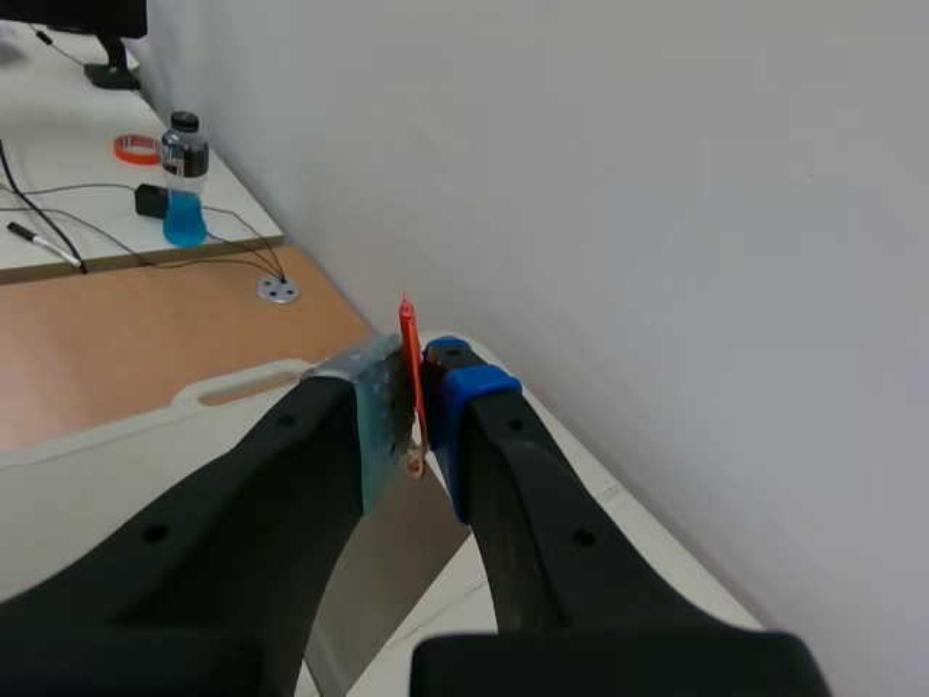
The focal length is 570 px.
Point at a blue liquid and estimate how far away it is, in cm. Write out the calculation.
Pixel: (185, 228)
Edges: (184, 192), (184, 246)
Apparent size = 246 - 192 = 54 px
Physical size ≈ 9.2 cm
Distance from the camera = focal length * physical size / apparent size = 570 * 9.2 / 54 = 97.1 cm
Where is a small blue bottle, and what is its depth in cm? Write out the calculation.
Pixel: (185, 151)
Edges: (185, 112), (185, 246)
Apparent size = 246 - 112 = 134 px
Physical size ≈ 22.8 cm
Distance from the camera = focal length * physical size / apparent size = 570 * 22.8 / 134 = 97.0 cm
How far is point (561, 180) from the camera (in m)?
0.64
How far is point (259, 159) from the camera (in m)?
1.13
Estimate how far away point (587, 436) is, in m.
0.71
